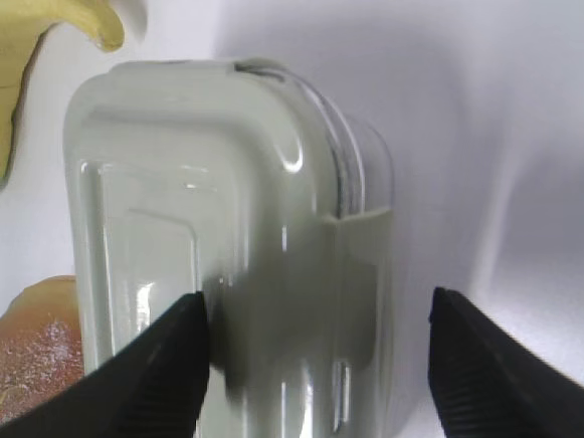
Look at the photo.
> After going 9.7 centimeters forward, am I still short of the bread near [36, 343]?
No.
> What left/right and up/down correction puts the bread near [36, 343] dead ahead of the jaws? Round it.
Left 12 centimeters, down 6 centimeters.
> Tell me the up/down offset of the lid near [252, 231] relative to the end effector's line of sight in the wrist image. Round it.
Up 3 centimeters.
